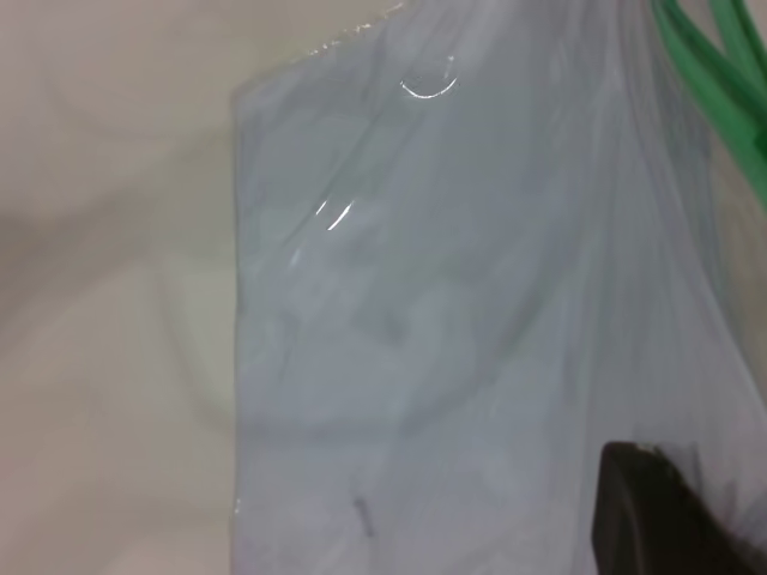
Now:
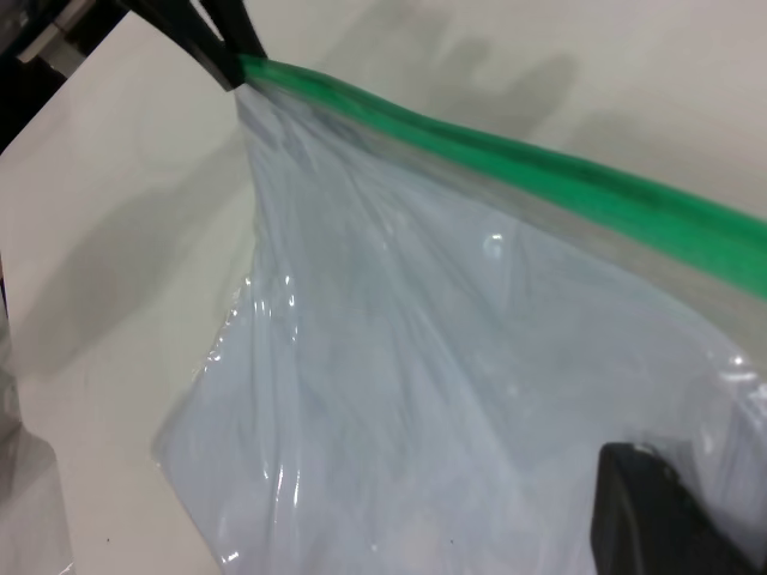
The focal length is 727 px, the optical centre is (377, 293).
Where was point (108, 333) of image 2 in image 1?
out of view
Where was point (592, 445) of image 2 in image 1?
[575, 483]
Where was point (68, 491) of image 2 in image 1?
out of view
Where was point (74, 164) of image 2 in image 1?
out of view
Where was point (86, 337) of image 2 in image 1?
out of view
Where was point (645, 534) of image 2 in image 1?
on the gripper
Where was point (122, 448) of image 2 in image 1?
out of view
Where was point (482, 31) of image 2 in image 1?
out of view
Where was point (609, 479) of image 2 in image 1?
on the gripper
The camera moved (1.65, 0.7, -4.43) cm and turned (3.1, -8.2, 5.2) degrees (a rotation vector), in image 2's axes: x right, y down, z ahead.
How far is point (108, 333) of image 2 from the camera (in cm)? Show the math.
Same point in image 1: out of view, so can't triangulate
Estimated depth: about 48.6 cm
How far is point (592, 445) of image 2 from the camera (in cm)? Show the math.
Same point in image 1: (575, 483)
Lens distortion: small
With the camera's turn undone = (575, 483) rotated by (-3.1, 8.2, -5.2) degrees = (716, 512)
Parallax in x = 716 - 592 = 124 px
Pixels from centre = 716 - 377 = 339 px
Depth = (focal length * move right - pixels from centre * move ahead) / parallax = (727 * 1.65 - 339 * (-4.43)) / 124 = (1199.55 - (-1501.77)) / 124 = 2701.32 / 124 = 21.8 cm
